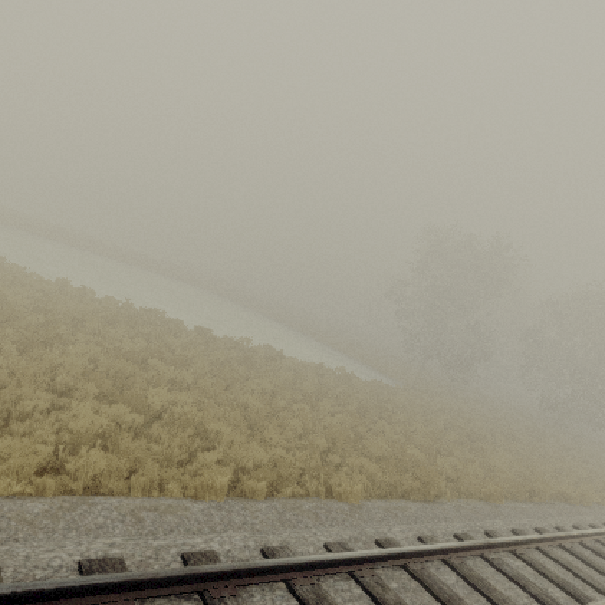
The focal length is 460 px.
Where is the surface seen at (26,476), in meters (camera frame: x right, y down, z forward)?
(-3.56, 2.24, 6.00)

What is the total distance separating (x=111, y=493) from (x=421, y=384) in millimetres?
28451

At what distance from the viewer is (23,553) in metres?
4.35

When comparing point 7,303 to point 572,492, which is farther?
point 572,492

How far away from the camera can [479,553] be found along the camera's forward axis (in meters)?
7.95

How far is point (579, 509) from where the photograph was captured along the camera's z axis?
1445 cm

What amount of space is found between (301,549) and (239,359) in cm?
1240

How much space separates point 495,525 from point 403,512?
7.65 ft

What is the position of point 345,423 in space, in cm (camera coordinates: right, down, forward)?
(134, 378, 1467)

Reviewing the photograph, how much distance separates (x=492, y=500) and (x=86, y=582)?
1111 cm

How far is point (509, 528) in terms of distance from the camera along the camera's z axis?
32.8ft

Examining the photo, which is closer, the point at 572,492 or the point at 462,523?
the point at 462,523

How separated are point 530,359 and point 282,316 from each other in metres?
22.7

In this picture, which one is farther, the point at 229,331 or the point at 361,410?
the point at 229,331

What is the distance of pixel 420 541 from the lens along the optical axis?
773 cm

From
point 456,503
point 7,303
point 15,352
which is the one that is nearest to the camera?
point 15,352

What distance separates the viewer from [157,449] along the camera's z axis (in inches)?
327

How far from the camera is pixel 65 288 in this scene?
18.2 m

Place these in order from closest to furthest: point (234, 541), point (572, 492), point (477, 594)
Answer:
point (234, 541), point (477, 594), point (572, 492)

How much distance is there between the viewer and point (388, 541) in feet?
23.6

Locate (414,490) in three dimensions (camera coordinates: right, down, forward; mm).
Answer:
(2556, 4298, 10785)
